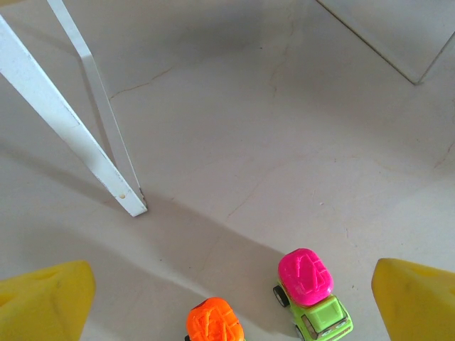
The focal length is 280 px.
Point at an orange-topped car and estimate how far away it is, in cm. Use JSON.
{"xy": [214, 323], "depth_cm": 14.0}
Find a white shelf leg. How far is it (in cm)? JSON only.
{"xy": [107, 163], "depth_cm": 14.9}
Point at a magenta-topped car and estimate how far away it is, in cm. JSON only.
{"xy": [306, 278], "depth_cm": 15.1}
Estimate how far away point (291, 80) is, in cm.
27.4
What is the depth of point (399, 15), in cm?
32.1
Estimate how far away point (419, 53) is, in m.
0.29
